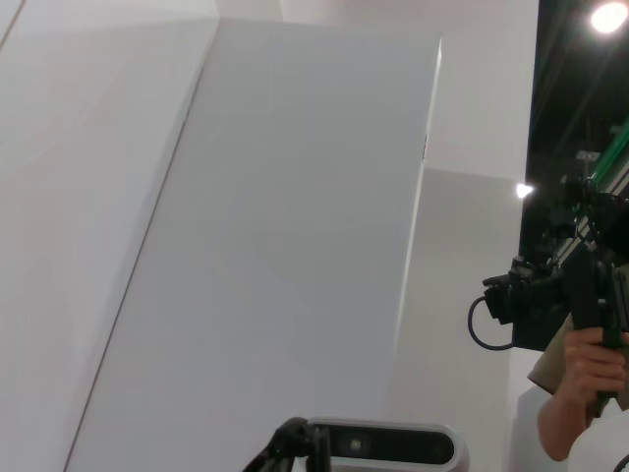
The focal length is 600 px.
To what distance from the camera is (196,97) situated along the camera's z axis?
1.006m

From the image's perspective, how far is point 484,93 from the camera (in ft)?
7.451

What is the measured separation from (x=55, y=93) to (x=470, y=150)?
176.8 cm

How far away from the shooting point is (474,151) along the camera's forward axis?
219.3 cm

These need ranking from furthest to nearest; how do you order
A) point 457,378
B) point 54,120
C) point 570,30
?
point 570,30 → point 457,378 → point 54,120

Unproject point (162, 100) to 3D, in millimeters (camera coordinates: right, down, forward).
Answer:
(-221, -210, 915)

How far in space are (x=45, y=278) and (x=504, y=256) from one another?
166.3 cm

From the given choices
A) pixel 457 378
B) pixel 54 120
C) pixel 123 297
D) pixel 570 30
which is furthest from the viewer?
pixel 570 30

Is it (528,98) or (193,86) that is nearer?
(193,86)

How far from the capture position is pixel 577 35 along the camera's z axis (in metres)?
3.919

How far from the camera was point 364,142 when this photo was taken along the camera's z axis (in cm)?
95.2

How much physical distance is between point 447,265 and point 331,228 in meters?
1.240

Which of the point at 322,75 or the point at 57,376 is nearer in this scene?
the point at 57,376

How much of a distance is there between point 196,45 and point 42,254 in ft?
1.586

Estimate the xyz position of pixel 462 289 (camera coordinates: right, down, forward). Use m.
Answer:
(0.517, 0.171, 2.012)

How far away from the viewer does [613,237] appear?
1150mm

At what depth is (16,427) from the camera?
0.662 meters

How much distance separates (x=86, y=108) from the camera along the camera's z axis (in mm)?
727

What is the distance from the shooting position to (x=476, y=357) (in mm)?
1920

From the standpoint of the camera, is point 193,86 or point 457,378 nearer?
point 193,86

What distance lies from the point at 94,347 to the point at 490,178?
1.674 meters

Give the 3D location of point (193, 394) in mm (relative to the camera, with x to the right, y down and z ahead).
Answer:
(-154, 209, 805)

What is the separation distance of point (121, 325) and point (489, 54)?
195.5 centimetres
